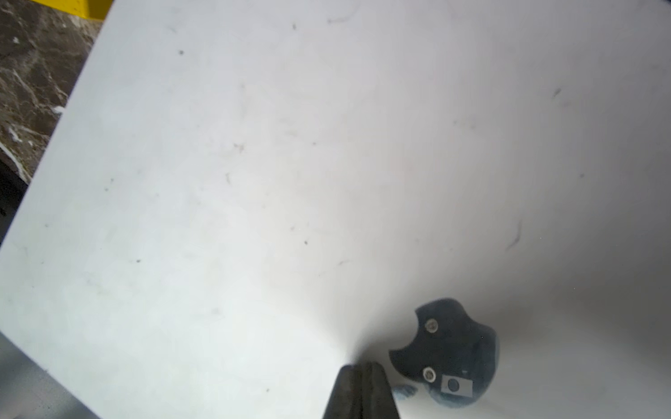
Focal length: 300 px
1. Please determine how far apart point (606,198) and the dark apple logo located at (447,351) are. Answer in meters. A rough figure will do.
0.07 meters
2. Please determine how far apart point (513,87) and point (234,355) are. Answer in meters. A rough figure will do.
0.12 meters
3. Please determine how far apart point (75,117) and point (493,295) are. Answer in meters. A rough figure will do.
0.15 meters
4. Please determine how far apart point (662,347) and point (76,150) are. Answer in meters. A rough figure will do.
0.20 meters
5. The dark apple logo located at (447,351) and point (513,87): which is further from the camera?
the dark apple logo located at (447,351)
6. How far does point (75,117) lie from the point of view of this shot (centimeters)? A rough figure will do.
11 centimeters
